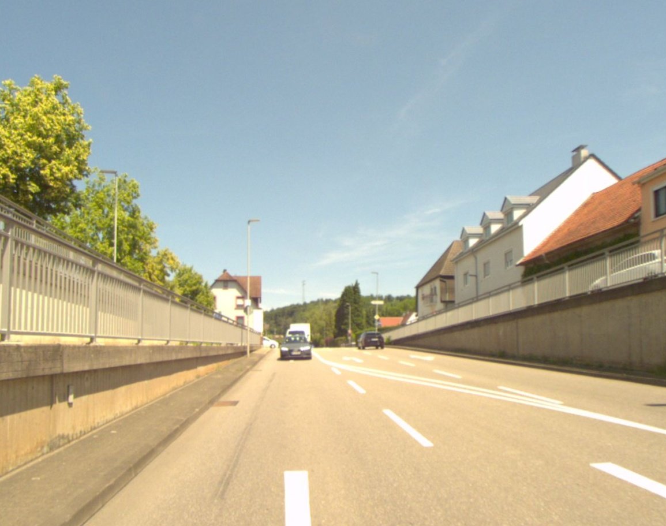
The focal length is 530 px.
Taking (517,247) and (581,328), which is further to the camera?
(517,247)

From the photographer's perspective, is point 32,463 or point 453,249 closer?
point 32,463

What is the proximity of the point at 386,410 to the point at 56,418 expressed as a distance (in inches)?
254

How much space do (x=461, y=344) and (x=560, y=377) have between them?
46.3ft

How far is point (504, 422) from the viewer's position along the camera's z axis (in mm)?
9036

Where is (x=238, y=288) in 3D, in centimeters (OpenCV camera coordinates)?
(-1366, 381, 7314)

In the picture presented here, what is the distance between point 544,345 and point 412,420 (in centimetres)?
1335

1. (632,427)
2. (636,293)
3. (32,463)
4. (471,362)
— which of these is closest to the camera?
(32,463)

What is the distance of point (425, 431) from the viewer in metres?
8.37

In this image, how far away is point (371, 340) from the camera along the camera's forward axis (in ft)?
134

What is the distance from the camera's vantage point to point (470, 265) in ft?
158

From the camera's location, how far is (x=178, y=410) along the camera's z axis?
32.8 feet

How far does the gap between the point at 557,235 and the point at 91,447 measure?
35977 mm

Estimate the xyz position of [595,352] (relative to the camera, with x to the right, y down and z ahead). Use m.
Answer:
(8.33, 2.97, 17.43)

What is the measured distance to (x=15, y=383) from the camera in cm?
479

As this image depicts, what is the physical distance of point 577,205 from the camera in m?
39.2

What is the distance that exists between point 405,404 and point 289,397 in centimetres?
320

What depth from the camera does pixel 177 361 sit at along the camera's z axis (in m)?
12.1

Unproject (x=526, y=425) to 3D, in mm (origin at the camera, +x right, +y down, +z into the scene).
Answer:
(3123, 2686, 8642)

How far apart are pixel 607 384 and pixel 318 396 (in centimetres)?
794

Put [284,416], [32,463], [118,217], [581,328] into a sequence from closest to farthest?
[32,463]
[284,416]
[581,328]
[118,217]

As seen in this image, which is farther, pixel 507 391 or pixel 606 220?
pixel 606 220

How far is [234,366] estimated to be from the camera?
72.3 ft
